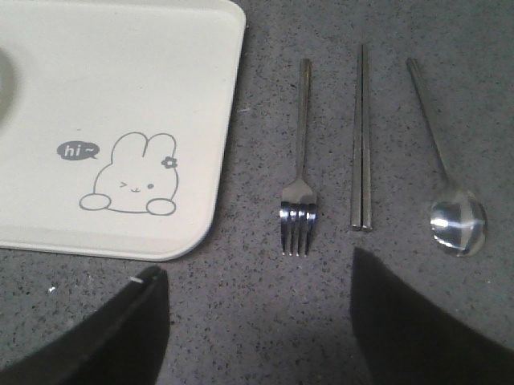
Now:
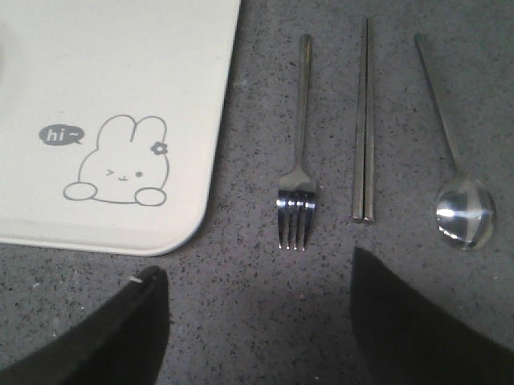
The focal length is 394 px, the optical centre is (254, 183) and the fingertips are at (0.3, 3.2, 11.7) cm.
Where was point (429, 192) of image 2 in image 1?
[423, 203]
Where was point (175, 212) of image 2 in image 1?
[184, 220]
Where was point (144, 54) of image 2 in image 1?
[155, 77]
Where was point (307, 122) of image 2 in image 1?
[307, 138]
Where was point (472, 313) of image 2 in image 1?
[467, 315]
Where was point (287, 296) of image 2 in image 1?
[291, 299]
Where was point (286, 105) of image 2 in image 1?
[287, 123]
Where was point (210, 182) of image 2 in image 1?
[217, 193]
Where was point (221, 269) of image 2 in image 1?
[227, 274]
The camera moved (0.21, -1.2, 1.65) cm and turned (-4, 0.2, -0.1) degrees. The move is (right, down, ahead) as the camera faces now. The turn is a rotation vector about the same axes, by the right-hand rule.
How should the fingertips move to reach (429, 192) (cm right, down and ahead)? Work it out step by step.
Match in image 1: (423, 203)
Lens distortion: small, but the parallax is too slight for a reliable depth
Depth by eye ≈ 26.2 cm
Right of the camera = (x - centre x) * depth / focal length = (429 - 254) * 26.2 / 394 = 11.6 cm
Down from the camera = (y - centre y) * depth / focal length = (192 - 183) * 26.2 / 394 = 0.6 cm
From the fingertips = (right, down, depth) - fingertips = (11.6, 0.6, 26.2) - (0.3, 3.2, 11.7) = (11.3, -2.6, 14.5) cm
If I closed now, would that point be between the fingertips? no
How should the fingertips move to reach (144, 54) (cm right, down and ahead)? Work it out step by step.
Match in image 1: (155, 77)
Lens distortion: small
With the camera's turn undone = (155, 77) rotated by (4, -0.2, 0.1) degrees = (152, 47)
Disparity in x = 152 - 144 = 8 px, too small to triangulate
Depth by eye ≈ 31.7 cm
Right of the camera = (x - centre x) * depth / focal length = (144 - 254) * 31.7 / 394 = -8.9 cm
Down from the camera = (y - centre y) * depth / focal length = (54 - 183) * 31.7 / 394 = -10.4 cm
From the fingertips = (right, down, depth) - fingertips = (-8.9, -10.4, 31.7) - (0.3, 3.2, 11.7) = (-9.2, -13.6, 20.0) cm
If I closed now, would that point be between the fingertips? no
